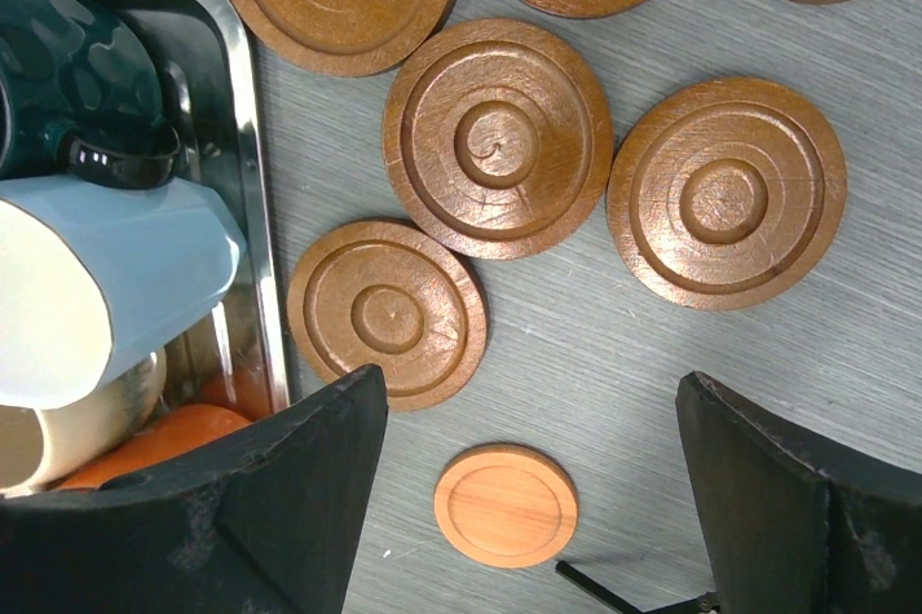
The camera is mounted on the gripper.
> What does the dark brown coaster at column 724, row 206 measure across?
0.109 m
> Could you figure out which of the dark brown coaster at column 724, row 206 and the light blue cup is farther away?
the dark brown coaster
> How far are the dark brown coaster at column 724, row 206 and the light blue cup at column 119, row 259 from each other?
0.255 m
